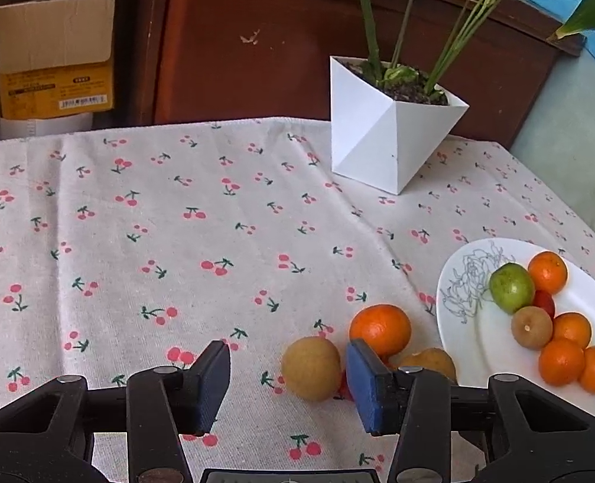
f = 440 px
Of point (459, 397) and point (220, 430), the more remote from the camera is point (220, 430).
Point (334, 308) appears at a camera distance of 24.4 centimetres.
Point (208, 82) sits 32.6 centimetres from the camera.
